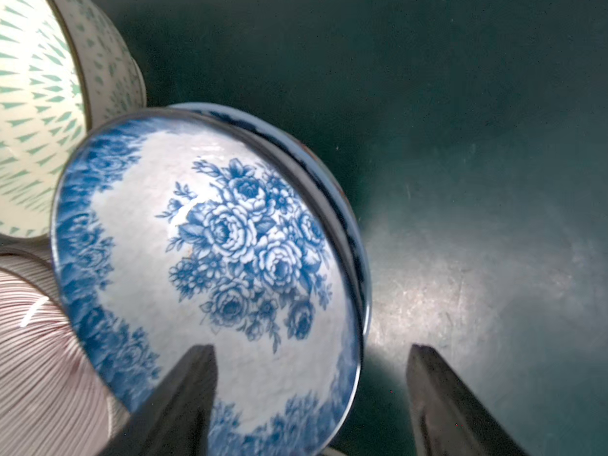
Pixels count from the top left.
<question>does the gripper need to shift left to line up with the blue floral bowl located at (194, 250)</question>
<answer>yes</answer>
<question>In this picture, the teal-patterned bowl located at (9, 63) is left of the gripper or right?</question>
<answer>left</answer>
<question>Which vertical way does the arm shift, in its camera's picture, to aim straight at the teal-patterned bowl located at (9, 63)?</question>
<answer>up</answer>
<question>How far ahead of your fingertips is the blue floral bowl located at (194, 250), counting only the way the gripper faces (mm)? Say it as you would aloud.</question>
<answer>fifty-eight millimetres</answer>
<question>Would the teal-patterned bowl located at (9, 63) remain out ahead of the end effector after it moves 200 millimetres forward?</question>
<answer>no</answer>
